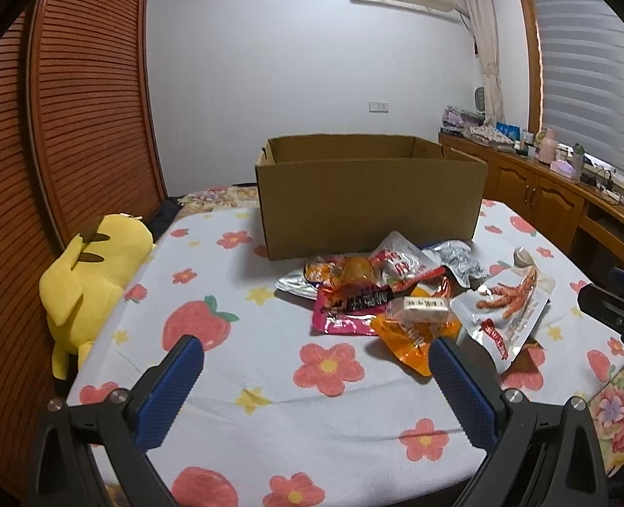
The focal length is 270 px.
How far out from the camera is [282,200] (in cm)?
29.3

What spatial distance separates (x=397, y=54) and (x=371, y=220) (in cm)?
219.4

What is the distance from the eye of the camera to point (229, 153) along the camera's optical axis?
2009mm

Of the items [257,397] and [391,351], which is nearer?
[257,397]

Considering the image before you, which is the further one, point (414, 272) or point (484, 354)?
point (414, 272)

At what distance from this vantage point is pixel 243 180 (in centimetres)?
214.9

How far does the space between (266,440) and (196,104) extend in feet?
7.364

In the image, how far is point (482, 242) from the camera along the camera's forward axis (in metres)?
0.357

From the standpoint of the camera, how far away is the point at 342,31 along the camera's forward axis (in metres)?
1.560

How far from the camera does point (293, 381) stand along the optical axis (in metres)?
0.190

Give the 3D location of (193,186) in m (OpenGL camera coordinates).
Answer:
(-1.022, 0.579, -2.106)

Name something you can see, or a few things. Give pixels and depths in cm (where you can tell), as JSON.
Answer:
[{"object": "cluttered wooden sideboard", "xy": [560, 189]}, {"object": "flower-print table cover", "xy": [276, 408], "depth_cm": 16.9}, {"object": "small white bar", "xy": [422, 309], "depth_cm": 19.8}, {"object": "clear chicken-foot packet", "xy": [510, 309]}, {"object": "open cardboard box", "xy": [370, 198], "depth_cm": 30.3}, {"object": "orange packet", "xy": [411, 342], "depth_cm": 19.8}]

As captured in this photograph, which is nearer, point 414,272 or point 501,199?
point 414,272

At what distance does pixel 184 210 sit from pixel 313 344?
1.112 metres

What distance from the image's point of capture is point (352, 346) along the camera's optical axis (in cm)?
21.8

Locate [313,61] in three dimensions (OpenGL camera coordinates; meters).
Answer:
(0.008, 1.485, -1.685)

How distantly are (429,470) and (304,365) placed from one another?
0.128m

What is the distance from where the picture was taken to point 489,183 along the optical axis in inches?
60.26
